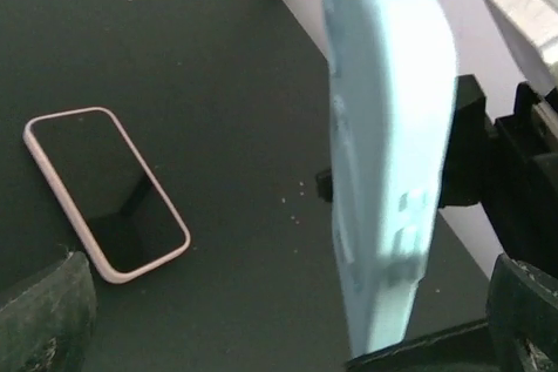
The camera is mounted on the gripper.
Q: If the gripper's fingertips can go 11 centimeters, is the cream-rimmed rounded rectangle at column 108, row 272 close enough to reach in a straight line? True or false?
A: false
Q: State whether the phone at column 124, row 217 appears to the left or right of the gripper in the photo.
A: left
